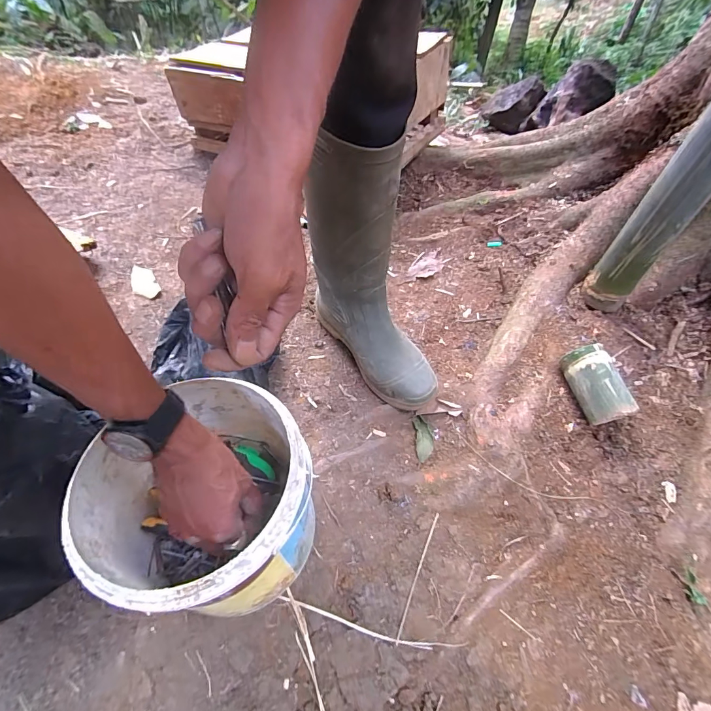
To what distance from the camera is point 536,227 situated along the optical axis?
0.743 meters

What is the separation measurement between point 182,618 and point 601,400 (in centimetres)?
56.5

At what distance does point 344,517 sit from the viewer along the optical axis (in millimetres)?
466

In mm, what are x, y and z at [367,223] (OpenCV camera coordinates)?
(13, -142, 403)

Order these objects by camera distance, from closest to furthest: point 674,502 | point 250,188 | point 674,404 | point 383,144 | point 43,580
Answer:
1. point 250,188
2. point 383,144
3. point 43,580
4. point 674,502
5. point 674,404

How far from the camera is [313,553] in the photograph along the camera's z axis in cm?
43.8

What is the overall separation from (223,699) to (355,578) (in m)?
0.164

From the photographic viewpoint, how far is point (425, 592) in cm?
42.1

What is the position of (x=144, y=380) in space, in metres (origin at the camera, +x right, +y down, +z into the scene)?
(-0.154, 0.018, 0.275)

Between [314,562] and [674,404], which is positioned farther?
[674,404]

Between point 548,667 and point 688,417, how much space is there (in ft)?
1.215

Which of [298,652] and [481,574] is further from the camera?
[481,574]

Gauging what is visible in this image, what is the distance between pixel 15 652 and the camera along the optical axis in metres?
0.379

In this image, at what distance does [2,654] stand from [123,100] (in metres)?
1.448

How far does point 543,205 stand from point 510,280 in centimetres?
22.4

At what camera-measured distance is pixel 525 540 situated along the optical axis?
0.452 meters

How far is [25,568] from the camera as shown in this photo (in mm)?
364

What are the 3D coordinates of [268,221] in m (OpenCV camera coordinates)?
(-0.048, -0.074, 0.207)

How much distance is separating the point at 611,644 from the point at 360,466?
33.1cm

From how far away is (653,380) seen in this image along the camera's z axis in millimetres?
562

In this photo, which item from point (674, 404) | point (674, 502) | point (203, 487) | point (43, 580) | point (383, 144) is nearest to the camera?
point (203, 487)

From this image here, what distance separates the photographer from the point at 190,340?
1.682 feet

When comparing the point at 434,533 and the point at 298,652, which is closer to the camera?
the point at 298,652
